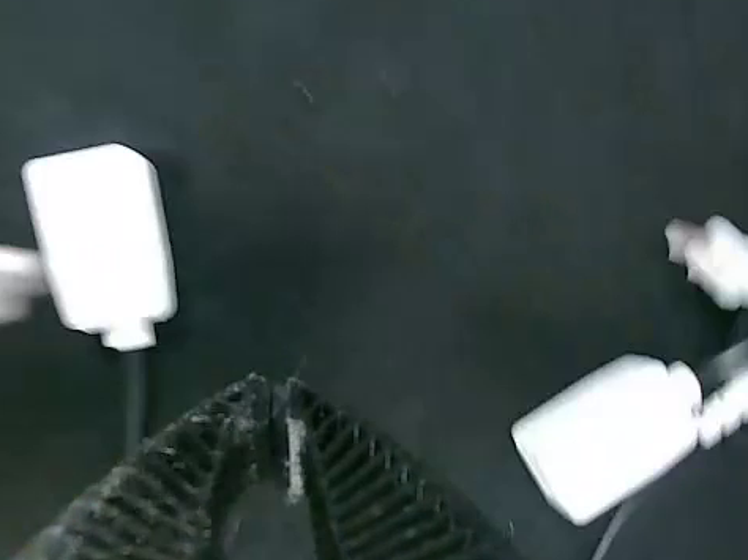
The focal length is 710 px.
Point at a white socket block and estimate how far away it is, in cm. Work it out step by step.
Location: (101, 240)
Edge pixels: (84, 148), (124, 349)
Apparent size = √((124 - 84)² + (349 - 148)²) = 205 px
Actual size ≈ 5.9 cm
Depth = focal length × actual size / apparent size = 710 × 5.9 / 205 = 20.4 cm
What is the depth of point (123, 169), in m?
0.199
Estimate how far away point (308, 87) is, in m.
0.219
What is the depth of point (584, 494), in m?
0.217
